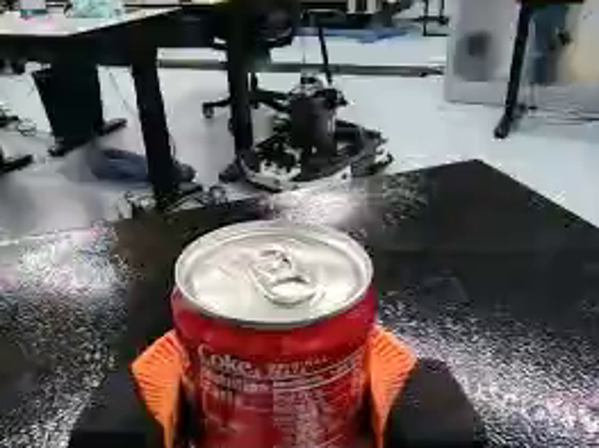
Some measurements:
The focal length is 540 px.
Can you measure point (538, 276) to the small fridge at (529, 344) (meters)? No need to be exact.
0.07 meters

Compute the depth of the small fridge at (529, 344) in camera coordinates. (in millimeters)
306 millimeters

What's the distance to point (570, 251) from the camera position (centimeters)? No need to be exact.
39 centimeters

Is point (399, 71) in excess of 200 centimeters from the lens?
Yes

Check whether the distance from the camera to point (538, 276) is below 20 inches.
Yes

